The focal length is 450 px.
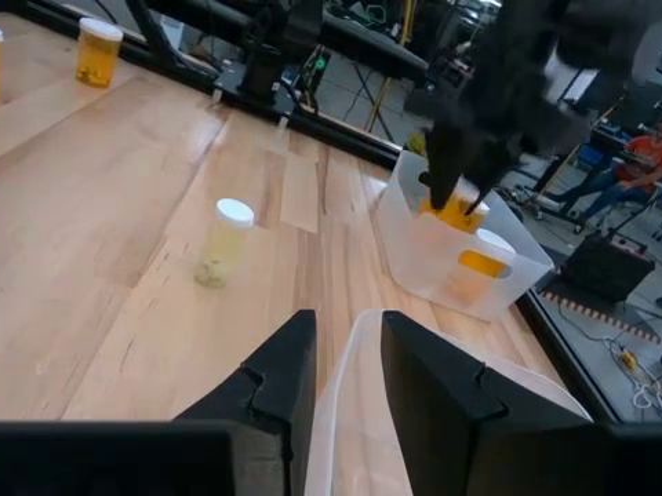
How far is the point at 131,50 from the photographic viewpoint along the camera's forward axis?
2.133 ft

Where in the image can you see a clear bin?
(446,255)

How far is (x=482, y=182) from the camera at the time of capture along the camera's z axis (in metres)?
0.45

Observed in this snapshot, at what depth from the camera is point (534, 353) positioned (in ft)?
1.53

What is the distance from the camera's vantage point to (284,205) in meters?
0.49

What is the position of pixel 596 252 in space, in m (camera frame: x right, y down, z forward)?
(1.952, 0.036, 3.363)

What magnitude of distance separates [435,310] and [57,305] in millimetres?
325

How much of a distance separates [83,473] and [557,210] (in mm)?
4557

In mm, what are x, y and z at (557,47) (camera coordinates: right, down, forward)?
(183, -162, 369)

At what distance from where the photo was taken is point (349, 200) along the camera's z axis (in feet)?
1.90

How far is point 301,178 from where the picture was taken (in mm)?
569

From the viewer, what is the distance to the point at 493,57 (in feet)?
1.30

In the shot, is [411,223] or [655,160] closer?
[411,223]

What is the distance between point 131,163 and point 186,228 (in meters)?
0.10

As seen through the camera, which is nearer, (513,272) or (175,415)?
(175,415)

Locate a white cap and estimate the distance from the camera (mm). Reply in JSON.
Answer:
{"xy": [495, 243], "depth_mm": 435}

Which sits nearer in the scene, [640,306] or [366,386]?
[366,386]

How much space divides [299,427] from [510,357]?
1.344ft

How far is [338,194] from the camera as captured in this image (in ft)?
1.89
